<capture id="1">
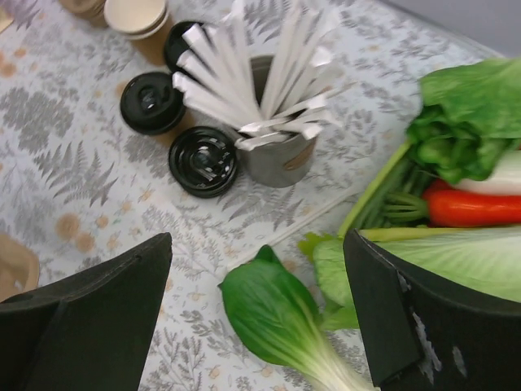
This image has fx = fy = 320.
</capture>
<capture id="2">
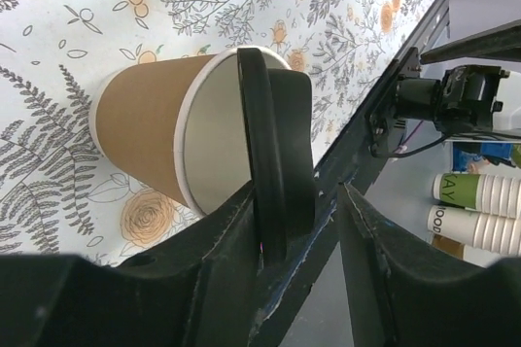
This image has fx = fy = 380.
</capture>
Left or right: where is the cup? left
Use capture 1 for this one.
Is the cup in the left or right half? left
